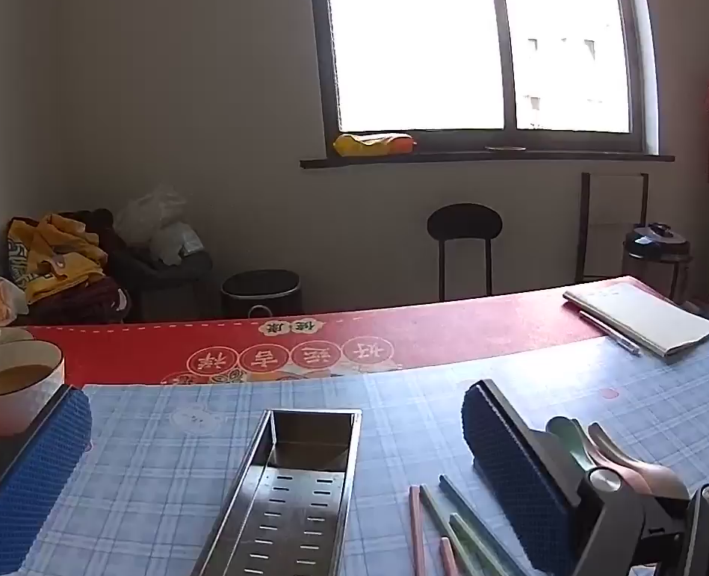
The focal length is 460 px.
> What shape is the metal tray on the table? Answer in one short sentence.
The metal tray is a long, narrow rectangle.
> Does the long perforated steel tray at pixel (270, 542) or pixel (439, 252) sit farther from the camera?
pixel (439, 252)
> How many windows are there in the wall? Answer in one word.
One
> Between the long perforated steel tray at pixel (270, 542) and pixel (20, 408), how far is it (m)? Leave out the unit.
0.307
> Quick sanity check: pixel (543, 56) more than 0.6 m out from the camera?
Yep.
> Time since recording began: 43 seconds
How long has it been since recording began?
43 seconds
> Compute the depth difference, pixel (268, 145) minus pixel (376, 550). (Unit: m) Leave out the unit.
1.019
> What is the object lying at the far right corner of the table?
An open notebook
